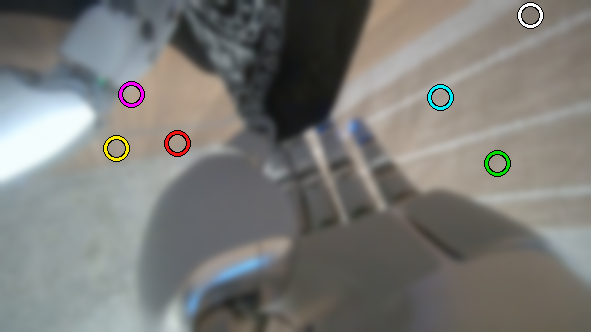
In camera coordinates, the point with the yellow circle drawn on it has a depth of 17.9 inches.
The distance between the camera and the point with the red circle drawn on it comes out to 22.6 inches.
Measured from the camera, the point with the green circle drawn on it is 14.2 inches away.
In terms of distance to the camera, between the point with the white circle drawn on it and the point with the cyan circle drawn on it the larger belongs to the point with the cyan circle drawn on it.
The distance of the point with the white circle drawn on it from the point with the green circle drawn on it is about 8.2 inches.
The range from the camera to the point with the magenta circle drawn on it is 11.0 inches.
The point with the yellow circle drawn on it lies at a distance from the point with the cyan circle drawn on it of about 27.2 inches.
